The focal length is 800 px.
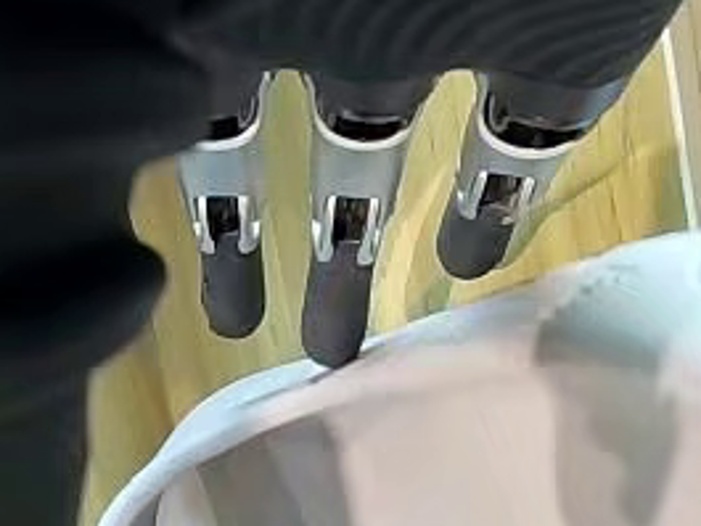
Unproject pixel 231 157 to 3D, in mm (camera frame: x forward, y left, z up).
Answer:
(119, 18, 15)

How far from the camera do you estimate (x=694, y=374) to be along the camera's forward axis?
12.7 centimetres

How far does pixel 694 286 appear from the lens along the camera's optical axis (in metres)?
0.140

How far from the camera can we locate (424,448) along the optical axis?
0.162 meters

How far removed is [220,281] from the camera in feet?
0.464

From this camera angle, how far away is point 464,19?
0.070 meters

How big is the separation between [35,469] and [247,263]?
85mm

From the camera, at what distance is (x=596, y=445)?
0.480ft

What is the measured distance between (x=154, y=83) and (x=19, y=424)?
0.98 inches

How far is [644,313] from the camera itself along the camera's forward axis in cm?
13.8

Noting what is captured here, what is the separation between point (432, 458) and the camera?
0.162 metres

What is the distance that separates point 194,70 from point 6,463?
0.103 feet

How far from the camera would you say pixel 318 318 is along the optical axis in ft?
0.506

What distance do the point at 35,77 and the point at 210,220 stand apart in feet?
0.282

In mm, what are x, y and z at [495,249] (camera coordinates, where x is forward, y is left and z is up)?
(152, -27, 2)

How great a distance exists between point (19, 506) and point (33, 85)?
0.030m

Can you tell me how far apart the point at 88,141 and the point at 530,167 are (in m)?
0.088

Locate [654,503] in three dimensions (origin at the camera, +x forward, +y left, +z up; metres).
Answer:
(0.140, -0.053, -0.042)
